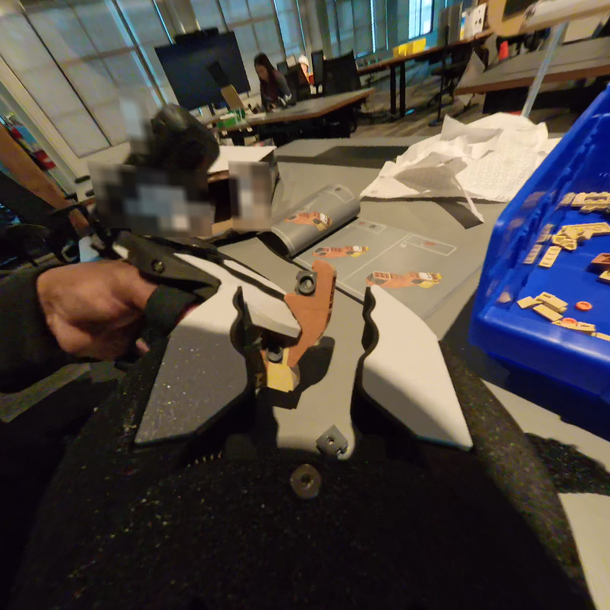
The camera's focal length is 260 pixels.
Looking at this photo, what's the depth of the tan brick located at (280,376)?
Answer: around 170 mm
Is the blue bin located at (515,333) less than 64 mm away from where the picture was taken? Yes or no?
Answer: no
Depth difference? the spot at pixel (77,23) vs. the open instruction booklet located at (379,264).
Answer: around 4029 mm
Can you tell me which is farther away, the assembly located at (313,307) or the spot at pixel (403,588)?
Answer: the assembly located at (313,307)
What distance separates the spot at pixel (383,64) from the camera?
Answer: around 3589 mm
